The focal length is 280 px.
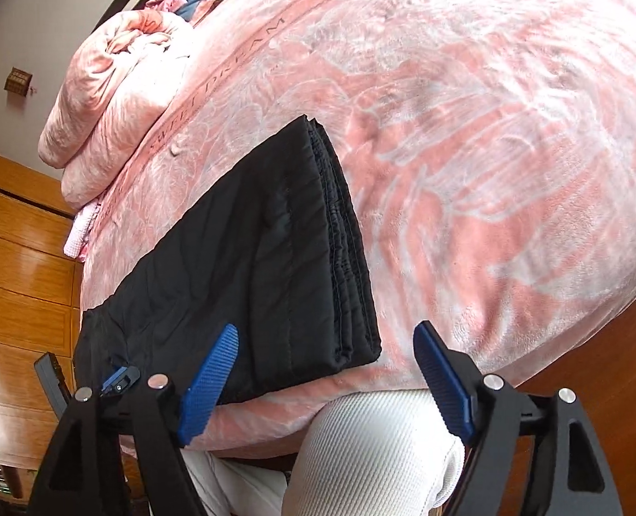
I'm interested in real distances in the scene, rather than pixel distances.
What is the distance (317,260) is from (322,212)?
0.105 feet

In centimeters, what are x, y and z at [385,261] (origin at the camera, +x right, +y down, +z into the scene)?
(4.0, 0.2, 16.4)

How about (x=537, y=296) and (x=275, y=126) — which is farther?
(x=275, y=126)

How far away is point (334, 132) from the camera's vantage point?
0.224 metres

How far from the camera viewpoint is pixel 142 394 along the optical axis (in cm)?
6.6

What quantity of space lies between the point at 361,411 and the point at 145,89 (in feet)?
2.662

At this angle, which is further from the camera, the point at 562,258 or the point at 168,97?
the point at 168,97

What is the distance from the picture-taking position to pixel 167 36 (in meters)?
0.641

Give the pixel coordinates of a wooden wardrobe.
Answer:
(7, 264)

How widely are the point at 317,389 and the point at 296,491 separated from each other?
86mm

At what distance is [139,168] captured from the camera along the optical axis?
0.555 metres

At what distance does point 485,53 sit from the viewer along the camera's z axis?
154mm

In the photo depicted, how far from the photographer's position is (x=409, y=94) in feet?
0.617

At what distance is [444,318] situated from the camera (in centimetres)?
13.7

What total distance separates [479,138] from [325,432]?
0.713 ft

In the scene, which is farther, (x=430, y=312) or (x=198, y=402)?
(x=430, y=312)

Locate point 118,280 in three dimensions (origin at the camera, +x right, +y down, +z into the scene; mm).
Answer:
(-401, 47, 466)

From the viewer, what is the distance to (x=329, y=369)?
14.3cm
